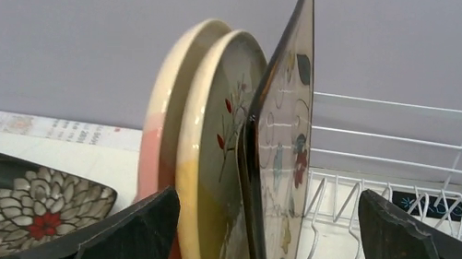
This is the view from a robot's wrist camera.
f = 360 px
Prompt: What's the approach-axis offset to the square black floral plate at pixel (37, 203) from the fingertips? I need it in cm. Tell me briefly.
Response: 9.9 centimeters or so.

Prompt: Lateral offset, tool tip to the square black floral plate at pixel (37, 203)? I need it in cm. Tell me briefly.
Response: 22.8 centimeters left, approximately.

